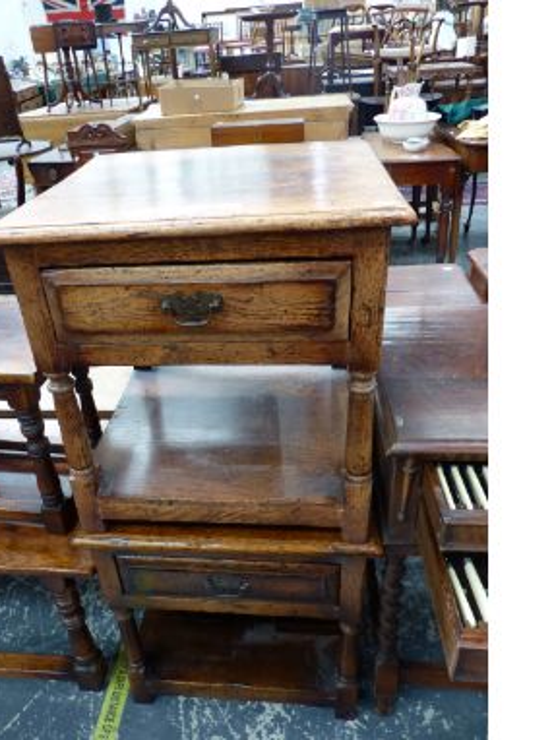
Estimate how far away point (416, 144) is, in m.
2.31
